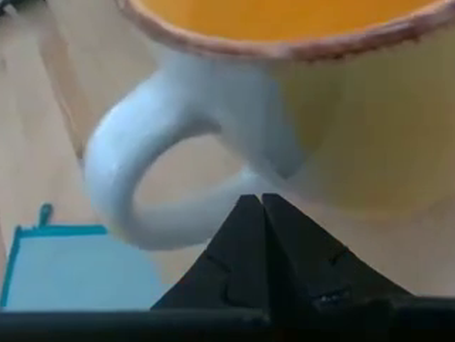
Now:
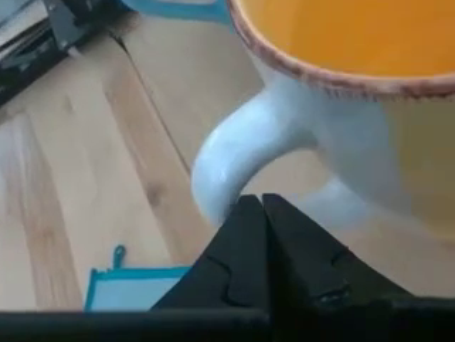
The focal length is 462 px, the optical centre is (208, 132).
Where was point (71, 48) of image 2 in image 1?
[7, 6]
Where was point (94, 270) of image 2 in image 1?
[19, 227]
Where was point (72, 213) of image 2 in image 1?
[1, 173]
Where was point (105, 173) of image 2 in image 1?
[36, 133]
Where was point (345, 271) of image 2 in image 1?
on the gripper
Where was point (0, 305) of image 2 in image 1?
out of view
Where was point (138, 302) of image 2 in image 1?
[61, 259]
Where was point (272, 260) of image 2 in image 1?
on the gripper
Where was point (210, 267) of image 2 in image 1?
on the gripper
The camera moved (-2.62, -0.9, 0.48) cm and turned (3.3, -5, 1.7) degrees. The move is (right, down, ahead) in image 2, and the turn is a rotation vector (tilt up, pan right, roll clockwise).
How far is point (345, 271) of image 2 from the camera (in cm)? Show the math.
Same point in image 1: it moves with the camera, so can't triangulate
Depth ≈ 6.8 cm
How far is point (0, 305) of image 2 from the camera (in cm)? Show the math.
Same point in image 1: out of view, so can't triangulate
Depth ≈ 42.7 cm
